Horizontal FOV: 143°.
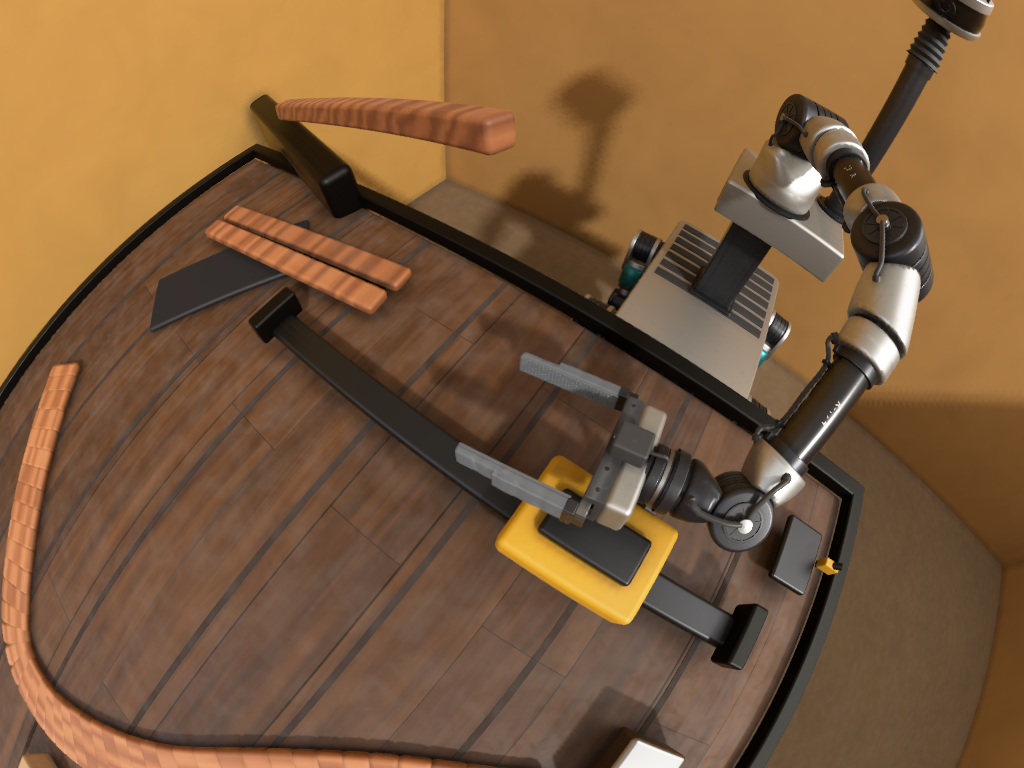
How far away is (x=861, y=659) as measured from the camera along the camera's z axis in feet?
3.30

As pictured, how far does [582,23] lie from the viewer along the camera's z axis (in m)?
1.09

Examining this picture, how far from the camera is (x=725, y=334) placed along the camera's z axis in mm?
886

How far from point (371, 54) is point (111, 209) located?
1.11 metres

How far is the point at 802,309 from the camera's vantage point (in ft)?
4.68

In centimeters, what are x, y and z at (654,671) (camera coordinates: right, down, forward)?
(19.1, 38.6, 43.4)

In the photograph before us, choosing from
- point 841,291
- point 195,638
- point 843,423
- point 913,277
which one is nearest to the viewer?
point 913,277

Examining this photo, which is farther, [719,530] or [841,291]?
[841,291]

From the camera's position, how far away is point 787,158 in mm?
529

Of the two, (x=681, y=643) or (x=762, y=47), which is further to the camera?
(x=762, y=47)

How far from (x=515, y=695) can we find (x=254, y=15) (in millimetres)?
1751

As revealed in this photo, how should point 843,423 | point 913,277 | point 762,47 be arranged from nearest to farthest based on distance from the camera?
point 913,277, point 762,47, point 843,423

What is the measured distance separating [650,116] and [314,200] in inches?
48.04

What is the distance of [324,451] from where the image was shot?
0.55 m

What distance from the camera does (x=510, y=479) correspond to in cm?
37.3

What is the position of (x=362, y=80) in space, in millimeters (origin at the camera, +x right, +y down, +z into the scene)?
(-599, -1216, 1254)

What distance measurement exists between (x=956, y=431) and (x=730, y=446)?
1858 millimetres

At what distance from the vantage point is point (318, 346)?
22.81 inches

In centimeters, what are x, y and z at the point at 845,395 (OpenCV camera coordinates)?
(32.0, 1.1, 30.3)

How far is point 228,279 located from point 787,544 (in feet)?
3.63

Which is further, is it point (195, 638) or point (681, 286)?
point (681, 286)

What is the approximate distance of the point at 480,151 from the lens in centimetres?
42.6

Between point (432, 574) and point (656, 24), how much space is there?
5.418ft
